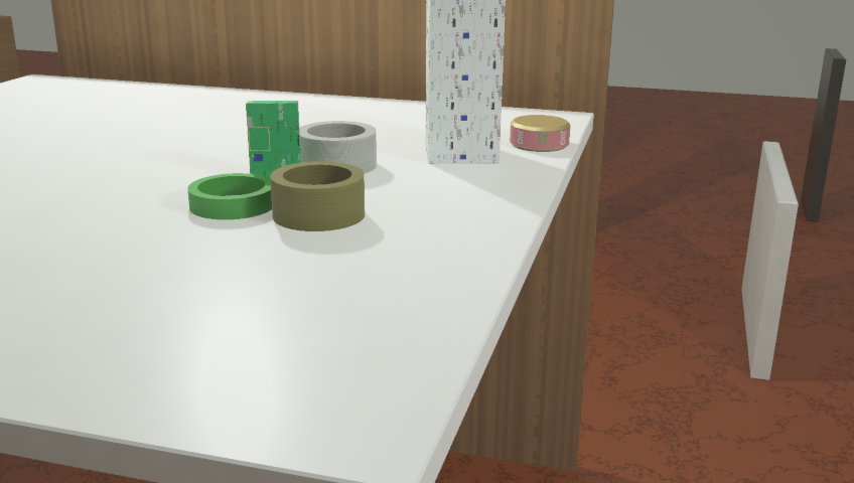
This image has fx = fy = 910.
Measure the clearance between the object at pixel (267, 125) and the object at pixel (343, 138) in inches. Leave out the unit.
0.7
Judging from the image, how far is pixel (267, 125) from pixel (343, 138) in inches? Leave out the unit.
3.9
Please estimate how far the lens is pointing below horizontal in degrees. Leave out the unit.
21
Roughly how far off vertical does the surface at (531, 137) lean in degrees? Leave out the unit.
0
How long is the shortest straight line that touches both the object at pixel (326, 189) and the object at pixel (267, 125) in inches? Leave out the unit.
3.2
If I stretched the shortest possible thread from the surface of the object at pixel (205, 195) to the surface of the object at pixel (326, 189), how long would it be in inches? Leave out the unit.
0.3
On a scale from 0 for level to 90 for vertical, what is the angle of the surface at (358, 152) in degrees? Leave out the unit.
90
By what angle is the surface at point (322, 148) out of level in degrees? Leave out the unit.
90
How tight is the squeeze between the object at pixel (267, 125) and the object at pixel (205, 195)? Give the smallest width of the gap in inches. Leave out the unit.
1.7
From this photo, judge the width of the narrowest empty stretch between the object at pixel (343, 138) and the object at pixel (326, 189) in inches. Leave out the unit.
3.6
